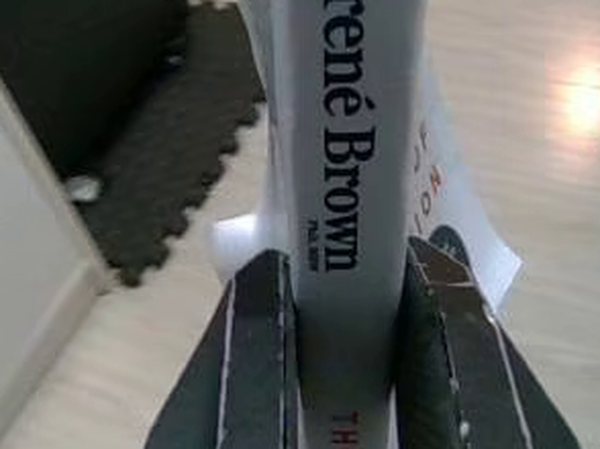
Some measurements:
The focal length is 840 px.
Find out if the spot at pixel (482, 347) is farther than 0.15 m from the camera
No.

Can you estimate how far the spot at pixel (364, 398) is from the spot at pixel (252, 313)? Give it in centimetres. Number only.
2.1

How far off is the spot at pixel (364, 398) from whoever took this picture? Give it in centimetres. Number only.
9.8

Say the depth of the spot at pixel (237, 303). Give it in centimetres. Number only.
8.6

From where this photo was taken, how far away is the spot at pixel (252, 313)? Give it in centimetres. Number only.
8.5

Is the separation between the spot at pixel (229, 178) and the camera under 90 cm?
No.

